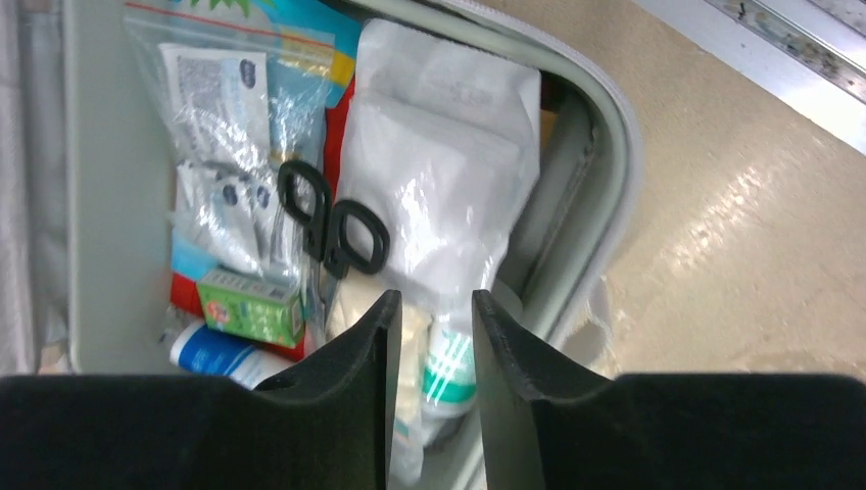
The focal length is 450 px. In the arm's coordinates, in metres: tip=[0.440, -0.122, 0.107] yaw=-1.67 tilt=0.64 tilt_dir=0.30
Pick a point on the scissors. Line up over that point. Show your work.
Scissors: pixel (323, 224)
Going straight down, the gripper lands at: (460, 265)
Offset right in the image ≈ -0.065 m
Offset up in the image ≈ 0.012 m
Image right, in the arm's axes = (cos(yaw), sin(yaw)) = (cos(-1.67), sin(-1.67)) = (-0.099, -0.995)
Image up, in the arm's axes = (-sin(yaw), cos(yaw)) = (0.995, -0.099)
Move = offset right × image right + offset up × image up = -0.065 × (-0.099, -0.995) + 0.012 × (0.995, -0.099) = (0.018, 0.063) m
New position = tip + move = (0.440, -0.122) + (0.018, 0.063) = (0.458, -0.059) m
Distance to move = √(0.018² + 0.063²) = 0.066 m
Already lined up (within 0.02 m)? 0.066 ≥ 0.02, so no
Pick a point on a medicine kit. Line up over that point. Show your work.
Medicine kit: pixel (239, 222)
Going straight down, the gripper lands at: (460, 265)
Offset right in the image ≈ -0.112 m
Offset up in the image ≈ 0.009 m
Image right, in the arm's axes = (cos(yaw), sin(yaw)) = (cos(-1.67), sin(-1.67)) = (-0.099, -0.995)
Image up, in the arm's axes = (-sin(yaw), cos(yaw)) = (0.995, -0.099)
Move = offset right × image right + offset up × image up = -0.112 × (-0.099, -0.995) + 0.009 × (0.995, -0.099) = (0.020, 0.111) m
New position = tip + move = (0.440, -0.122) + (0.020, 0.111) = (0.460, -0.011) m
Distance to move = √(0.020² + 0.111²) = 0.113 m
Already lined up (within 0.02 m)? 0.113 ≥ 0.02, so no
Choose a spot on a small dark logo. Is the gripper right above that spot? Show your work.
Small dark logo: pixel (247, 66)
Going straight down, the gripper lands at: (460, 265)
Offset right in the image ≈ -0.095 m
Offset up in the image ≈ 0.078 m
Image right, in the arm's axes = (cos(yaw), sin(yaw)) = (cos(-1.67), sin(-1.67)) = (-0.099, -0.995)
Image up, in the arm's axes = (-sin(yaw), cos(yaw)) = (0.995, -0.099)
Move = offset right × image right + offset up × image up = -0.095 × (-0.099, -0.995) + 0.078 × (0.995, -0.099) = (0.087, 0.087) m
New position = tip + move = (0.440, -0.122) + (0.087, 0.087) = (0.527, -0.035) m
Distance to move = √(0.087² + 0.087²) = 0.123 m
Lined up (within 0.02 m)? 0.123 ≥ 0.02, so no
